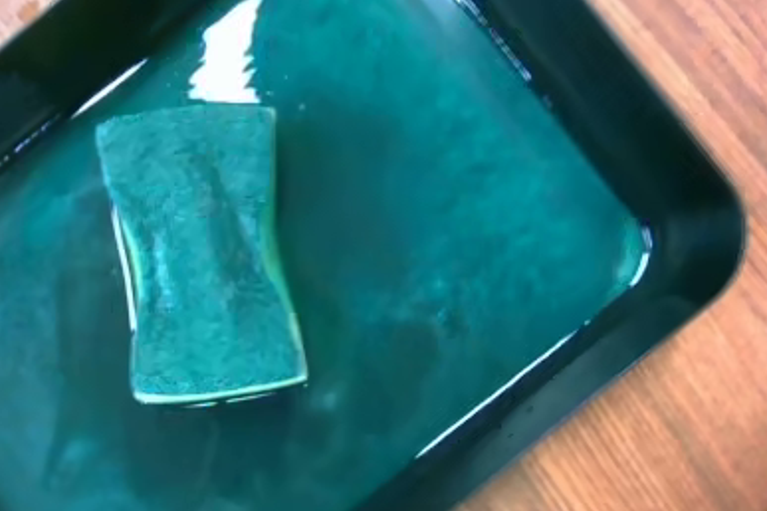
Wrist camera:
The maximum extent of the green sponge is roughly 91 mm.
In camera coordinates, the black tray has a depth of 204 mm.
Side to side, the width of the green sponge is about 49 mm.
The camera depth at the green sponge is 198 mm.
